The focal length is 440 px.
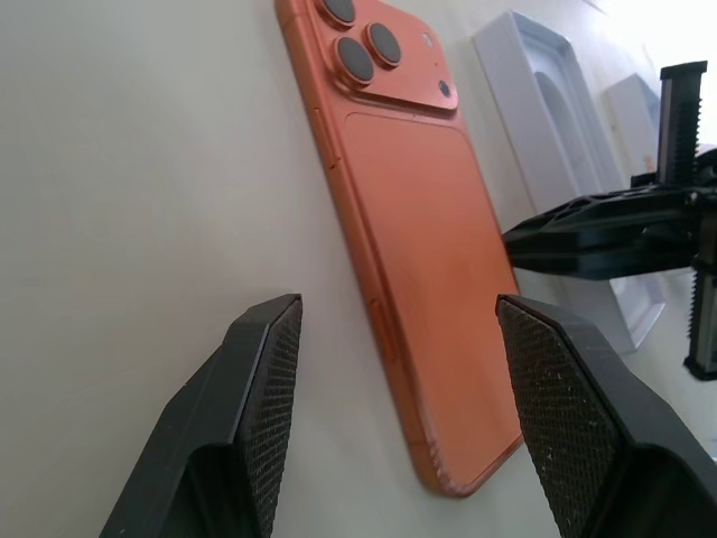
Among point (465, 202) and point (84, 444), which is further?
point (465, 202)

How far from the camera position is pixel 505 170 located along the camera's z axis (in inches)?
8.73

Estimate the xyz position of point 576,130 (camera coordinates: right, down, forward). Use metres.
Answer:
(0.140, -0.092, 0.285)

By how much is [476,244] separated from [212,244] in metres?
0.104

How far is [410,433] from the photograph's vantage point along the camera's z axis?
121 millimetres

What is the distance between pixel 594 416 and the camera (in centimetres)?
6.1

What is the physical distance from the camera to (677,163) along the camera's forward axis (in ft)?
0.612

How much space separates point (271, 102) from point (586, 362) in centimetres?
10.2

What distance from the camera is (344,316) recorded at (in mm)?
120

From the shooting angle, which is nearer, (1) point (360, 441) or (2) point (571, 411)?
(2) point (571, 411)

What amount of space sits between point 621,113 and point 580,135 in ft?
0.531

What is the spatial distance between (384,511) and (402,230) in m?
0.077

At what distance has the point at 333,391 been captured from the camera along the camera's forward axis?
0.112m

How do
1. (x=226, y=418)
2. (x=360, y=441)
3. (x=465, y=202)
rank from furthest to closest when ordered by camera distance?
(x=465, y=202)
(x=360, y=441)
(x=226, y=418)

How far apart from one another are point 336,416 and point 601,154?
10.59 inches

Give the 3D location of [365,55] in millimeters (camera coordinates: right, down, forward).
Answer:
(2, -68, 139)

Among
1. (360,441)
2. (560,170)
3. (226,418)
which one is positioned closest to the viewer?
(226,418)

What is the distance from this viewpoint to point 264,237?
0.110 m

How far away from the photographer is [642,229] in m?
0.169

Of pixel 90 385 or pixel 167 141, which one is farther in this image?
pixel 167 141

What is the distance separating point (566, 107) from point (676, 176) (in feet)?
0.389

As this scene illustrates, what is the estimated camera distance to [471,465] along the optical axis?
128 mm

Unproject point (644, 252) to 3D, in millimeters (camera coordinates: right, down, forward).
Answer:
(112, -8, 173)
